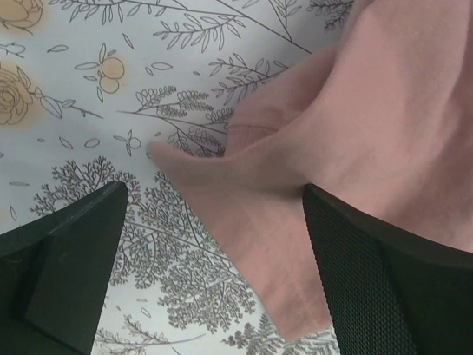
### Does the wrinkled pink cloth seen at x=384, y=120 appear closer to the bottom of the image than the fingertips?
no

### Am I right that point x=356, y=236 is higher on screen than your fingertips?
no

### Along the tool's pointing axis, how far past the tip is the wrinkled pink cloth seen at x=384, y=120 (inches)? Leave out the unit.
0.9

